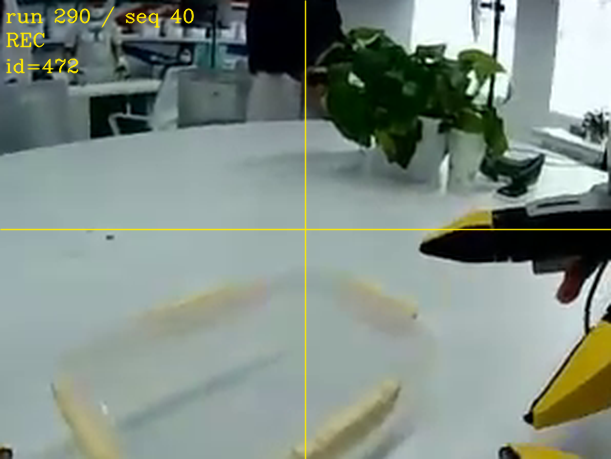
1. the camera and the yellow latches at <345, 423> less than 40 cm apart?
yes
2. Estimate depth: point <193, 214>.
around 54.1 cm
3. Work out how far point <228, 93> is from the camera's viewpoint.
around 256.6 cm
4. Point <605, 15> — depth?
around 406.5 cm
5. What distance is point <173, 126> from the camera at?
around 249.5 cm
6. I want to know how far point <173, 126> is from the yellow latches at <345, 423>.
around 257.5 cm
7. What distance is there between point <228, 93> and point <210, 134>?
around 162.2 cm
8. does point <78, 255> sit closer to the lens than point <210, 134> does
yes
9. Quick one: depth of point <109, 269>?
around 38.5 cm
